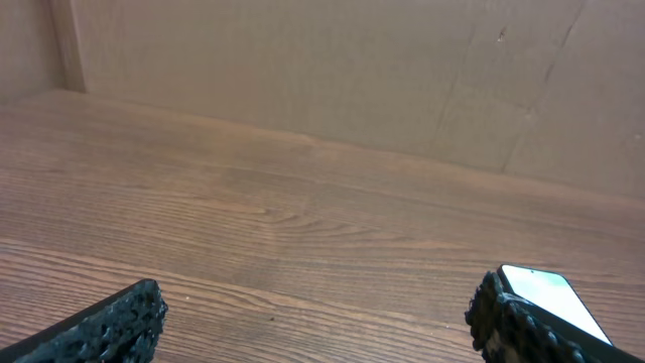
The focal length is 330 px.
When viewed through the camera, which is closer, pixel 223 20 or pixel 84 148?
pixel 84 148

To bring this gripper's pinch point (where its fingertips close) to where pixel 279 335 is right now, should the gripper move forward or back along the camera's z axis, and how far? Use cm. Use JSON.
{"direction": "forward", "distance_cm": 16.9}

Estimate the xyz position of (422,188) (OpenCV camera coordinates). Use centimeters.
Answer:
(15.6, 0.9, 51.5)

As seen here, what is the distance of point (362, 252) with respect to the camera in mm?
365

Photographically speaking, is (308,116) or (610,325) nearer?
(610,325)

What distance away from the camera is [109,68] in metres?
0.61

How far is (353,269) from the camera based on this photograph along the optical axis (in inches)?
13.43

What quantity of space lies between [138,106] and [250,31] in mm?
265

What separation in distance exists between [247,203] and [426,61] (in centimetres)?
38.0

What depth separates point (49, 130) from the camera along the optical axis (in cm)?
49.0

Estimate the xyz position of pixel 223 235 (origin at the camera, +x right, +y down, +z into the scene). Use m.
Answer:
(-0.108, 0.058, 0.354)

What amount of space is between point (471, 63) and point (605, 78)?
0.22 meters

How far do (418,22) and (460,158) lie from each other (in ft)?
0.85

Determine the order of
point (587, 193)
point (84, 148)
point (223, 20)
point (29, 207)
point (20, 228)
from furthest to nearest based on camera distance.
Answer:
point (587, 193) > point (223, 20) > point (84, 148) > point (29, 207) > point (20, 228)

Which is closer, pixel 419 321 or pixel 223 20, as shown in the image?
pixel 419 321

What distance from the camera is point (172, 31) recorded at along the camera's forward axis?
564 mm

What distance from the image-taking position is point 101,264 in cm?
29.5

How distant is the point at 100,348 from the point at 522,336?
0.10 meters

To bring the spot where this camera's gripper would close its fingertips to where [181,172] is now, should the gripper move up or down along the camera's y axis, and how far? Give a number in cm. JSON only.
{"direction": "up", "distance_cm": 4.6}

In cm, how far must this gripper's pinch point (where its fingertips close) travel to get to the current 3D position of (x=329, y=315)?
21.0

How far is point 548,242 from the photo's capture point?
1.444 ft

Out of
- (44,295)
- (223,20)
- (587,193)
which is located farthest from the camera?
(587,193)

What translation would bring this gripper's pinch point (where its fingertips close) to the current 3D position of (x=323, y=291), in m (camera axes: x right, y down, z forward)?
(0.000, 0.070, 0.213)

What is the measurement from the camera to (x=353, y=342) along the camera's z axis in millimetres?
270

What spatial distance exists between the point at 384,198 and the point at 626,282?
306mm

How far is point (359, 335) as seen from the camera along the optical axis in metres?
0.28

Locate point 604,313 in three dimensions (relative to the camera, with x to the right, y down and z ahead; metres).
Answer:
(0.297, 0.139, 0.343)
